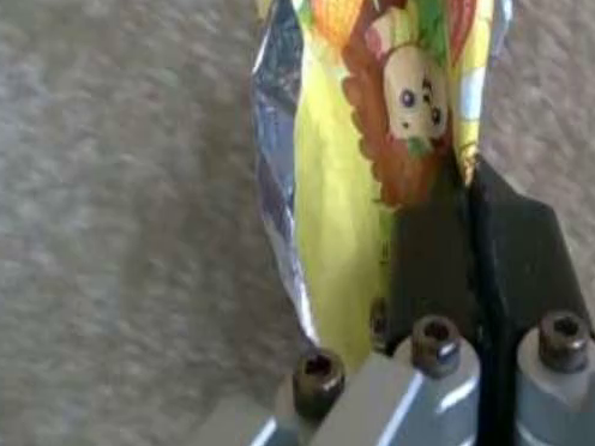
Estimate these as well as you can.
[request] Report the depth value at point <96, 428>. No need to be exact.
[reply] 156 mm
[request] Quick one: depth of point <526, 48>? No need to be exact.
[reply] 136 mm
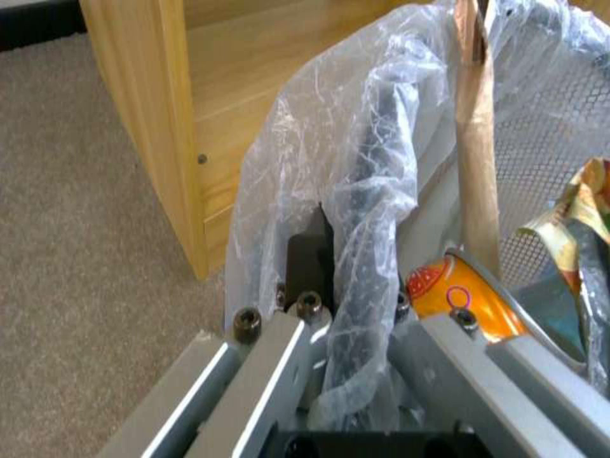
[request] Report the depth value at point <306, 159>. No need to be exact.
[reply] 150 mm
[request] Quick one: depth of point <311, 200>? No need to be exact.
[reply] 148 mm
